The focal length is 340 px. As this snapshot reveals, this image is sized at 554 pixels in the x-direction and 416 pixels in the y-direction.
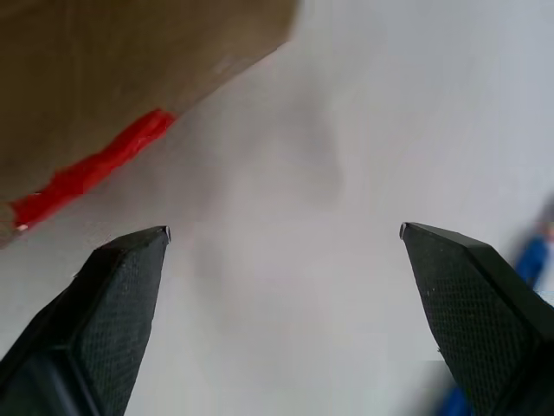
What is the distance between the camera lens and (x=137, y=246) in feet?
0.26

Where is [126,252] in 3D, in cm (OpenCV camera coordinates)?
(-3.1, 1.0, 7.3)

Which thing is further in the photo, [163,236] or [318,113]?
[318,113]

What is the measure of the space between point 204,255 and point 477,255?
80 millimetres

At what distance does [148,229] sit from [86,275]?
23mm

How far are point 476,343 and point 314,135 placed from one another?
3.63 inches

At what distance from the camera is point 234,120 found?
0.12 m

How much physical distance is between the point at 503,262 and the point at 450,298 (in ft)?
0.05

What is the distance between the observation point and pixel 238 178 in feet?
0.41

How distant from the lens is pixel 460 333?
0.238 ft

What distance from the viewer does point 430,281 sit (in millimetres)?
87

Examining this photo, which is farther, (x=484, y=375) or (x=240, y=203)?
(x=240, y=203)

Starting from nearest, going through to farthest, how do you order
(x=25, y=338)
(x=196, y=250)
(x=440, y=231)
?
1. (x=25, y=338)
2. (x=440, y=231)
3. (x=196, y=250)

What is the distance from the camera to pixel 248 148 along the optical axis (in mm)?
127

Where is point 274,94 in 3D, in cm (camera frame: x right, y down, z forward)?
(0.1, -4.3, 13.1)

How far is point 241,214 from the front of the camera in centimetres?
12.4

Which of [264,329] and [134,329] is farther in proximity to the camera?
[264,329]

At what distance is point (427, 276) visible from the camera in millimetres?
89

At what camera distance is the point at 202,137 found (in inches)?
4.68

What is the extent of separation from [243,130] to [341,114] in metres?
0.04

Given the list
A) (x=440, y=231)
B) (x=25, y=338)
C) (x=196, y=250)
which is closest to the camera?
(x=25, y=338)

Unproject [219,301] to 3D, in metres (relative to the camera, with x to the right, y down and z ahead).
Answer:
(-0.018, 0.032, 0.114)
